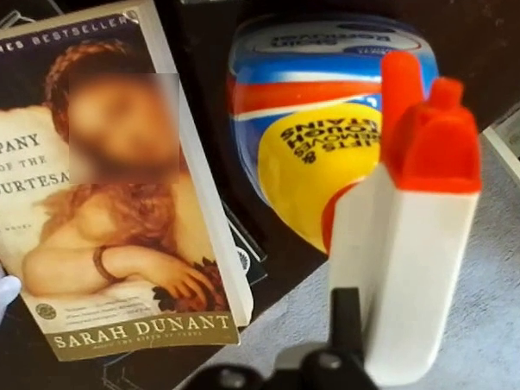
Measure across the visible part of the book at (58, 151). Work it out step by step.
Real span ≈ 20.6 cm
Edges: (17, 27), (126, 351)
Apparent span = √((126 - 17)² + (351 - 27)²) = 342 px
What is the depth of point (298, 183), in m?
0.234
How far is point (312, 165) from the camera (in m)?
0.232
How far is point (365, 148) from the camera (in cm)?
22.8
